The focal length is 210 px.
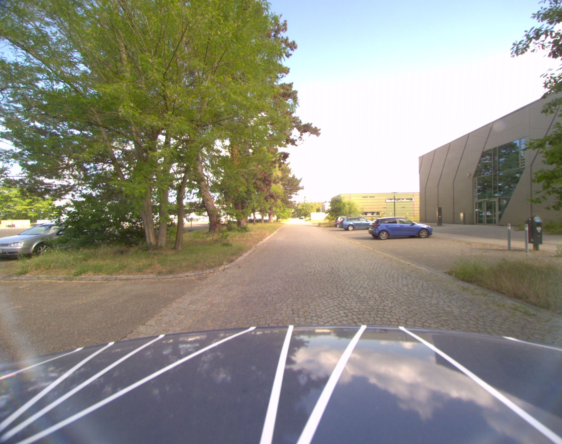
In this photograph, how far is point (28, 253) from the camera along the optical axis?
29.4ft

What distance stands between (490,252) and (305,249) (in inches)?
317

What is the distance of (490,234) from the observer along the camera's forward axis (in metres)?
14.3

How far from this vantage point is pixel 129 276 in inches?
241

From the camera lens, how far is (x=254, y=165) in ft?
22.9

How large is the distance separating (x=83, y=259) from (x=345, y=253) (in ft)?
31.8

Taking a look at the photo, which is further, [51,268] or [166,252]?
[166,252]

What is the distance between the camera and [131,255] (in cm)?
838

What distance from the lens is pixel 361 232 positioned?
20.7 m

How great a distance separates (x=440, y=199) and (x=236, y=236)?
27.1 metres

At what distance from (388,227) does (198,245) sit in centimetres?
1189

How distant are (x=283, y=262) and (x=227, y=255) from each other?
2344 mm

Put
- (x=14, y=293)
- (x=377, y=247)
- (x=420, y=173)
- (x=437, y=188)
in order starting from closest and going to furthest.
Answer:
(x=14, y=293) → (x=377, y=247) → (x=437, y=188) → (x=420, y=173)

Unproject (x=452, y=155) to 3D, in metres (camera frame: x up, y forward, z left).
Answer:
(7.98, 24.60, -20.59)

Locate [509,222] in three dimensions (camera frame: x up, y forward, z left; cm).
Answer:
(-4, 1798, -2026)

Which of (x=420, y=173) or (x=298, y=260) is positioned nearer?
(x=298, y=260)

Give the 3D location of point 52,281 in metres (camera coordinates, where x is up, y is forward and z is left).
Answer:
(-1.60, 6.21, 6.17)

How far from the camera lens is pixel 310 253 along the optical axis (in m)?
9.72

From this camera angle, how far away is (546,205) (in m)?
4.12

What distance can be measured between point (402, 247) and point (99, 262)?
1339 cm

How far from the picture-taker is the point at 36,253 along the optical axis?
9250mm

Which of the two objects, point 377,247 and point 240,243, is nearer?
point 377,247

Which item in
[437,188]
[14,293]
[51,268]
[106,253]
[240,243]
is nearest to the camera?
[14,293]
